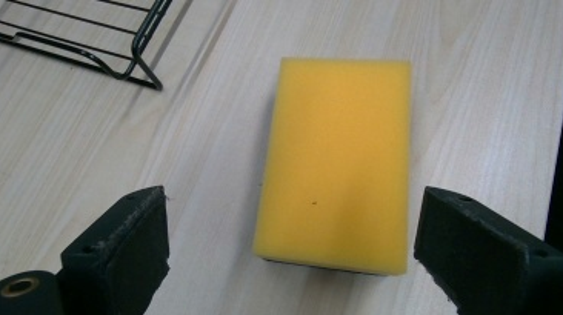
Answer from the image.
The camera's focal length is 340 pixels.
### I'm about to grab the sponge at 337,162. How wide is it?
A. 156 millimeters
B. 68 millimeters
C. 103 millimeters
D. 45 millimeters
B

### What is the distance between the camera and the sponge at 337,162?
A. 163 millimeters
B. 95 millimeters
A

